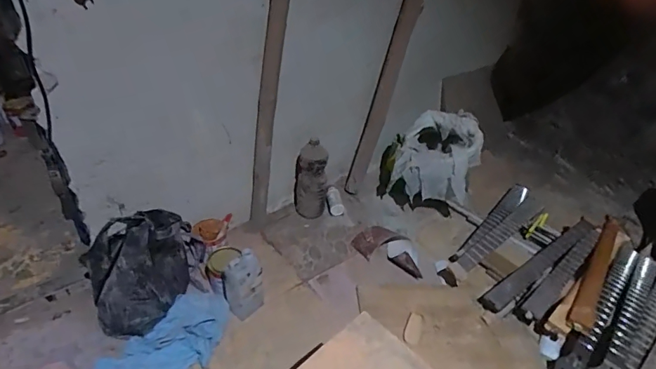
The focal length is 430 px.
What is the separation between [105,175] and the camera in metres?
1.168

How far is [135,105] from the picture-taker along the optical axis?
1.092m

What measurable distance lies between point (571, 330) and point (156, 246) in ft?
3.674

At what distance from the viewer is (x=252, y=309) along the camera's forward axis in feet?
4.054

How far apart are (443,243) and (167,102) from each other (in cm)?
103.3

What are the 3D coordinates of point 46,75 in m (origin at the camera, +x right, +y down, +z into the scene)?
(-0.628, -0.244, 0.969)

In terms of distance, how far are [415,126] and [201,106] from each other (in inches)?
29.92

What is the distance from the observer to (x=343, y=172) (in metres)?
1.704

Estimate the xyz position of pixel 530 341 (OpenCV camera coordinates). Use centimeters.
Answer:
(57.3, 44.6, 122.7)

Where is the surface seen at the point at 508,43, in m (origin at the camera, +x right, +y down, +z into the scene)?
(0.770, -0.602, 1.847)

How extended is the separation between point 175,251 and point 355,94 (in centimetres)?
80.1

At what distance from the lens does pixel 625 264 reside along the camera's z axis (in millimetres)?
1443

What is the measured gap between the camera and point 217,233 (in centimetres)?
137.8

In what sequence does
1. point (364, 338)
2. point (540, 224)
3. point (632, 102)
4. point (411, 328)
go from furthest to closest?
point (632, 102) > point (540, 224) > point (411, 328) > point (364, 338)

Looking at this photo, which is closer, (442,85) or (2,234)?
(2,234)

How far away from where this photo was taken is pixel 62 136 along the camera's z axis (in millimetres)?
1072

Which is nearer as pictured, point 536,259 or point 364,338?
point 364,338

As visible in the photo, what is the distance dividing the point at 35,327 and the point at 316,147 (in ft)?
3.132

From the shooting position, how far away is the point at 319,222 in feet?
5.234

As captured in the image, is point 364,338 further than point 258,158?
No

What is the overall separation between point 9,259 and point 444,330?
52.63 inches

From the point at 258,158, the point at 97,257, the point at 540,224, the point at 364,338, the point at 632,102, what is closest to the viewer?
the point at 364,338

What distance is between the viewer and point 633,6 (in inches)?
64.84
